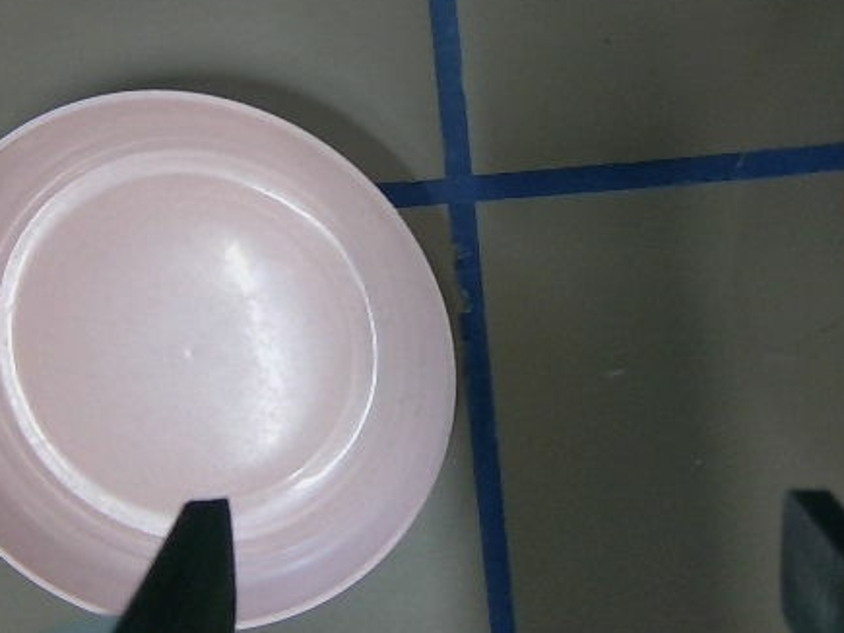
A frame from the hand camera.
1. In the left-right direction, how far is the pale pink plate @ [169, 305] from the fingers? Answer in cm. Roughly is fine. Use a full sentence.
The left/right displacement of the pale pink plate @ [169, 305] relative to the tool tip is 11 cm left.
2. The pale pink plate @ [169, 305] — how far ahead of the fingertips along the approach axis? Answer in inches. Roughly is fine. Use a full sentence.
Only counting the approach direction, the pale pink plate @ [169, 305] is forward of the fingertip plane by 7 in.
